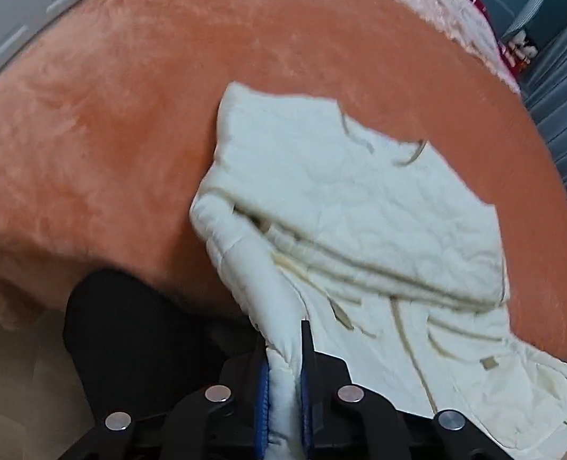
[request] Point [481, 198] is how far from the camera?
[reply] about 0.623 metres
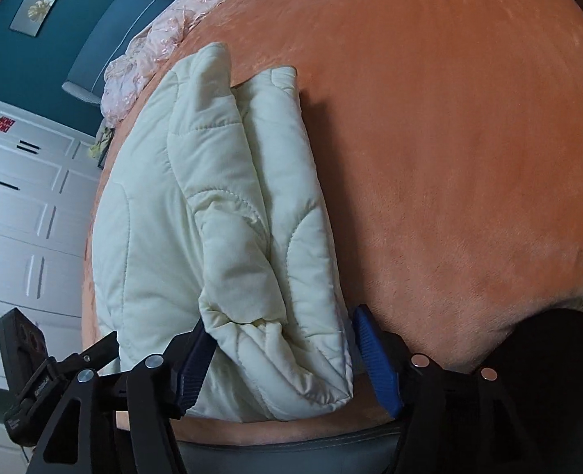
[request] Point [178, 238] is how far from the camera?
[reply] about 0.125 metres
